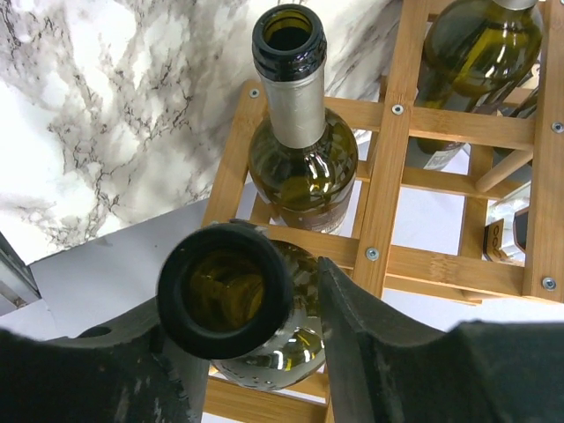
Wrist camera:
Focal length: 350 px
Query: Hit the wine rack seen at column 464, row 278 from its left side, as seen in the image: would it move toward the picture's middle?
Result: no
Query: Were the wine bottle seen at column 304, row 150 and the dark labelled bottle seen at column 482, row 43 swapped, would the camera then see the wine bottle seen at column 304, row 150 to the left or right of the dark labelled bottle seen at column 482, row 43?
Result: right
Query: If the frame were rotated by one half-turn, where would the dark labelled bottle seen at column 482, row 43 sit relative to the wine bottle seen at column 304, row 150, right or left?
Result: left
